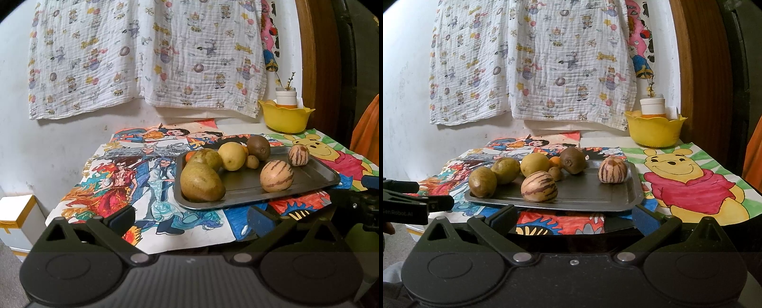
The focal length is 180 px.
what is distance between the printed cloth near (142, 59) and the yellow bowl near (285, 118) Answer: Around 52.2 cm, point to point.
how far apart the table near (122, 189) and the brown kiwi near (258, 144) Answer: Roughly 28.1 cm.
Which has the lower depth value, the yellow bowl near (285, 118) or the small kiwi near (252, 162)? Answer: It looks like the small kiwi is nearer.
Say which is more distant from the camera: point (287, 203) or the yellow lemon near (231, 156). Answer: The yellow lemon near (231, 156) is the farther one.
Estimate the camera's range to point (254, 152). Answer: The camera is 35.1 cm from point (254, 152).
